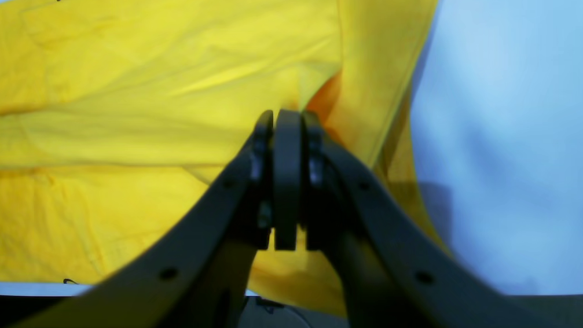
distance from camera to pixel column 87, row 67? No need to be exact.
0.20 m
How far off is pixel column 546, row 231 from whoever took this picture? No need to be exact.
0.19 m
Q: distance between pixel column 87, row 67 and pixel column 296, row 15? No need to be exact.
0.13 m
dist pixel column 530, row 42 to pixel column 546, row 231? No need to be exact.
0.11 m
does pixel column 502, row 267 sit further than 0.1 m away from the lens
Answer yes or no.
yes
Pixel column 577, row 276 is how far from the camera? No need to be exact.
0.19 m
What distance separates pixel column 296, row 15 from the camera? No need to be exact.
0.17 m
